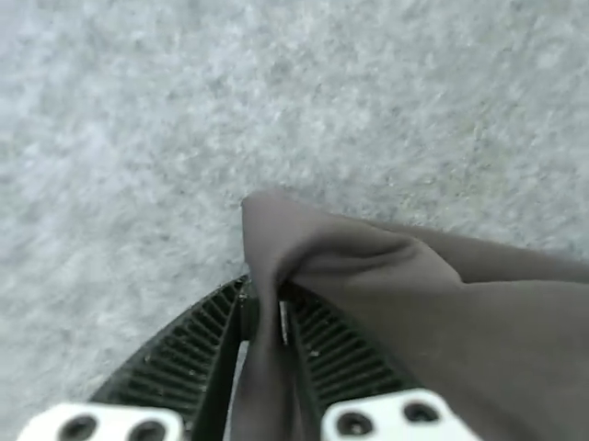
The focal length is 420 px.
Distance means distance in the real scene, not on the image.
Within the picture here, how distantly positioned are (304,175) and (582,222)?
0.294 feet

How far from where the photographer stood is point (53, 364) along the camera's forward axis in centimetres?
12.1

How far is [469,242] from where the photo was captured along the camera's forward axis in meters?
0.125

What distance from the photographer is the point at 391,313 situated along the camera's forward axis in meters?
0.126

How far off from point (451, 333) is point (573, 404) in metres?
0.052

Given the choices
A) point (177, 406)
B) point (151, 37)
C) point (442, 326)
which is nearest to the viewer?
point (177, 406)

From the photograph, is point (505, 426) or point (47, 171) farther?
point (505, 426)

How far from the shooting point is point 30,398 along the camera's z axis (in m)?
0.122

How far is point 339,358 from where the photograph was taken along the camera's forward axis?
0.296ft

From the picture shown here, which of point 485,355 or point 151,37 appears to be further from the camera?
point 485,355

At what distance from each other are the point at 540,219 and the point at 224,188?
0.097 metres

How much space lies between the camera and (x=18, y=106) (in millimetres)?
106

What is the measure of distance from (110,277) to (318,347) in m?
0.062

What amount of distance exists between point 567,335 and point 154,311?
0.417 feet

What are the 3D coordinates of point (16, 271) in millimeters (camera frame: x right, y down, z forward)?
(-73, 15, 114)

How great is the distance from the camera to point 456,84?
0.387ft

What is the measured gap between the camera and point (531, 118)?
12.2cm

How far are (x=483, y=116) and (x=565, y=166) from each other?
0.032 m

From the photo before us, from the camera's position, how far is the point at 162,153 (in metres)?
0.112

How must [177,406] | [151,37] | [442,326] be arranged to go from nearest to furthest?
[177,406], [151,37], [442,326]

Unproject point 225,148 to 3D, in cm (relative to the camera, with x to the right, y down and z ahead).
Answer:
(-1.6, -1.9, 11.4)

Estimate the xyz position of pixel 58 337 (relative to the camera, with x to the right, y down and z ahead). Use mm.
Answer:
(-65, 35, 120)

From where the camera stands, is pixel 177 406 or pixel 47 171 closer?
pixel 177 406
